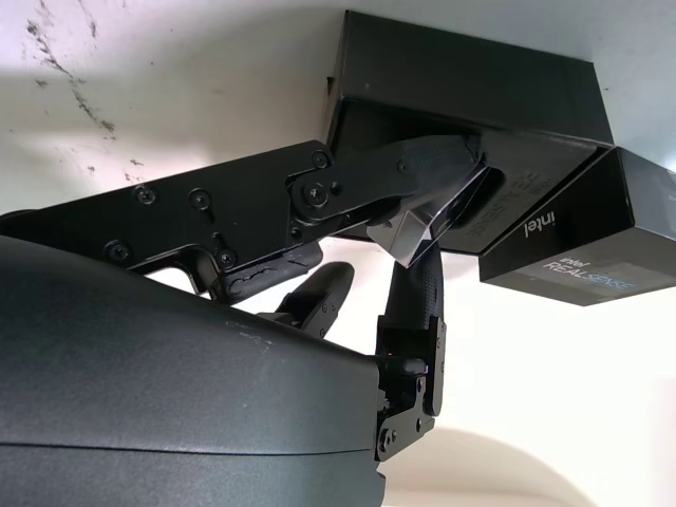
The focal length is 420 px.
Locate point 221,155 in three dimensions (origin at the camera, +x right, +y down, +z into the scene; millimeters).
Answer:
(-64, -51, 213)

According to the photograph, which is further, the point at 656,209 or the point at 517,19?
the point at 656,209

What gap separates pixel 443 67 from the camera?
13.1cm

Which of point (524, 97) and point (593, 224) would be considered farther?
point (593, 224)

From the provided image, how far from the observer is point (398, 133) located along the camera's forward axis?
0.426ft

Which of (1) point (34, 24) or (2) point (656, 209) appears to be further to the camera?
(2) point (656, 209)

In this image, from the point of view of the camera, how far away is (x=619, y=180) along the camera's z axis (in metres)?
0.181

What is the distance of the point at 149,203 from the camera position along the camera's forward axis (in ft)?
0.254

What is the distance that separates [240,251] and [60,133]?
177 millimetres

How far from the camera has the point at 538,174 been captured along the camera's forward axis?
145mm

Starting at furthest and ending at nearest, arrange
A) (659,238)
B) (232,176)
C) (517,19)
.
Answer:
(659,238) → (517,19) → (232,176)

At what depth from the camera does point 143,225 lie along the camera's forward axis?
0.251ft

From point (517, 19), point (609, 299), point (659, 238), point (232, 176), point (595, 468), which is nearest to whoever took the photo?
point (232, 176)

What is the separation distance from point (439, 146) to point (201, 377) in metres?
0.088

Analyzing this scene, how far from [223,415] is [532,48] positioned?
14.9 centimetres

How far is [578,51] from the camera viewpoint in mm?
142

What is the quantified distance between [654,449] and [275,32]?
1.112 m

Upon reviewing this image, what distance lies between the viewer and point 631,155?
18.8 centimetres

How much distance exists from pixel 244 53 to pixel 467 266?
243 mm

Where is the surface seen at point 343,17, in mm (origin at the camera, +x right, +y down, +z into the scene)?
(-1, -79, 136)

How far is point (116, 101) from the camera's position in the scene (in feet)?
0.590

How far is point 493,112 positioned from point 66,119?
0.189 m

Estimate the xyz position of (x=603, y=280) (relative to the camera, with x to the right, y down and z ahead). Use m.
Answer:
(0.145, 0.015, 0.233)
